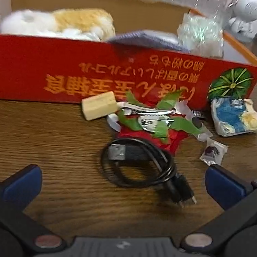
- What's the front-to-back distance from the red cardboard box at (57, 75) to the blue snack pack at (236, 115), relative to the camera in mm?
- 46 millimetres
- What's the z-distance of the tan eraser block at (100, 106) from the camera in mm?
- 236 millimetres
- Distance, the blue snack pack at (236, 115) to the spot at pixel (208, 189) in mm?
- 161 millimetres
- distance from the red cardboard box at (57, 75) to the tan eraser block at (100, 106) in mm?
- 49 millimetres
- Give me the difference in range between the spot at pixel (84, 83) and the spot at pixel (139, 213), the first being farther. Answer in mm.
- 59 millimetres
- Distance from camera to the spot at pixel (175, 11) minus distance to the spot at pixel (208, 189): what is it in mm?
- 289 millimetres
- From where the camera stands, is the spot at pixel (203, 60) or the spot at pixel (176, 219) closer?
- the spot at pixel (176, 219)
